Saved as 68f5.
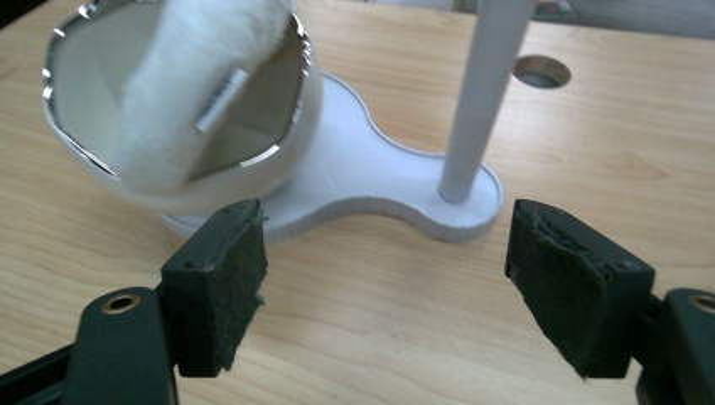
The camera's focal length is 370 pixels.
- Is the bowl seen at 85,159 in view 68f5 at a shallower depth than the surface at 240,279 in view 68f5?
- No.
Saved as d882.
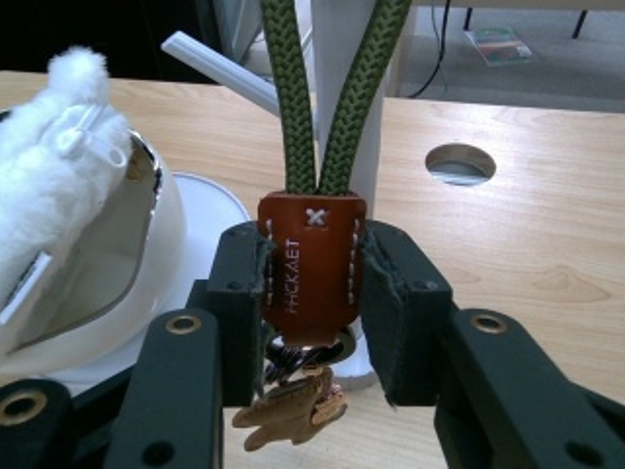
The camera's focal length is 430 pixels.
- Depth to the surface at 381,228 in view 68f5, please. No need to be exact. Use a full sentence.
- The distance from the camera to the surface at 381,228 in view 68f5 is 23 cm.
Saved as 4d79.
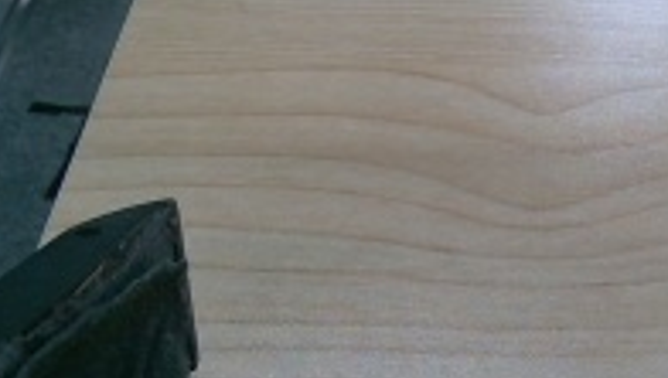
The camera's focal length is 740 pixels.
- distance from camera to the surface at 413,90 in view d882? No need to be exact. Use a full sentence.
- The surface at 413,90 in view d882 has a depth from the camera of 156 cm.
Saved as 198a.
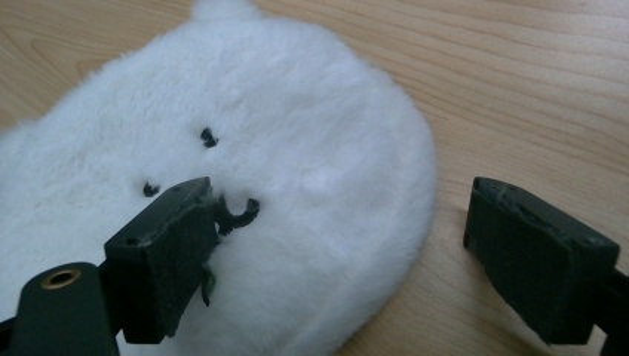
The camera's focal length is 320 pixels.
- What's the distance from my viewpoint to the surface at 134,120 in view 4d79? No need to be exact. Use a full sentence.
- Seen from the camera, the surface at 134,120 in view 4d79 lies at a depth of 16 cm.
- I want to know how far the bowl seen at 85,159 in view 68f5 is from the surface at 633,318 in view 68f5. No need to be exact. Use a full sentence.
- From the bowl seen at 85,159 in view 68f5 to the surface at 633,318 in view 68f5 it is 20 cm.
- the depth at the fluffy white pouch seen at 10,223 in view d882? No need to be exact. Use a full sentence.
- The photo places the fluffy white pouch seen at 10,223 in view d882 at a depth of 12 cm.
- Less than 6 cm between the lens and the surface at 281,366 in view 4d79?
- No.
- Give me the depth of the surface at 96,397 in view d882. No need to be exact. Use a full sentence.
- The estimated depth of the surface at 96,397 in view d882 from the camera is 6 cm.
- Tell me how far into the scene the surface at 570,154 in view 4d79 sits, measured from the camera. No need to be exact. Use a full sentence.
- The camera is separated from the surface at 570,154 in view 4d79 by 14 cm.
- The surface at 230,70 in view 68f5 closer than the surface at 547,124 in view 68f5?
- Yes.
